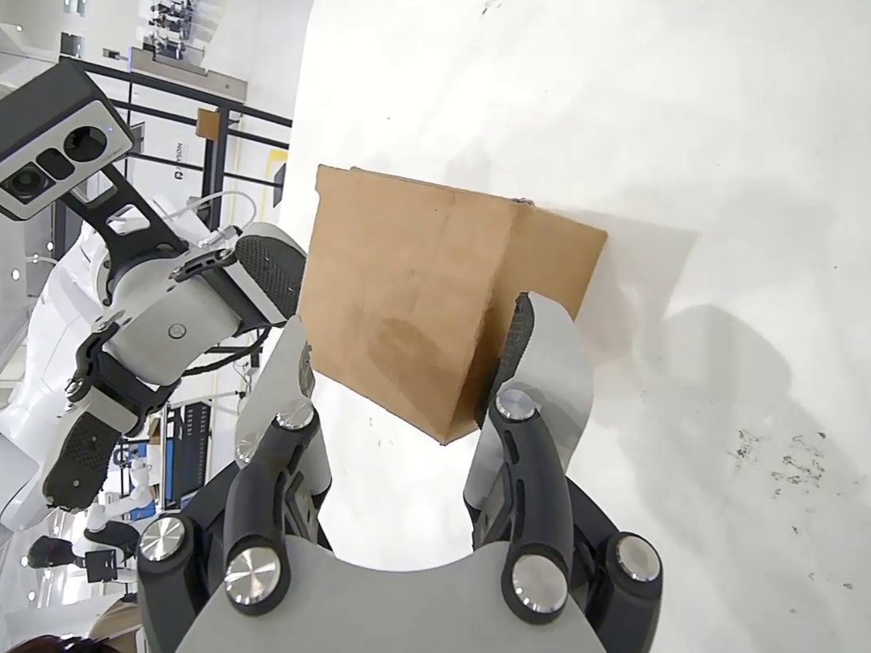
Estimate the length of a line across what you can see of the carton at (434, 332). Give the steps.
Actual size ≈ 8.0 cm
Edges: (415, 427), (465, 190)
Size in the image = √((465 - 415)² + (427 - 190)²) = 242 px
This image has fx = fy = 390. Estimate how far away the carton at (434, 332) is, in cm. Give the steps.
Depth = focal length · actual size / size in the image = 390 · 8.0 / 242 = 12.9 cm
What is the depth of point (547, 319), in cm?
9.6
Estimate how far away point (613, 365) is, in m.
0.157
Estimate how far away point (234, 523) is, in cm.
6.5
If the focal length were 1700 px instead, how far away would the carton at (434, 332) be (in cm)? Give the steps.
Depth = focal length · actual size / size in the image = 1700 · 8.0 / 242 = 56.2 cm
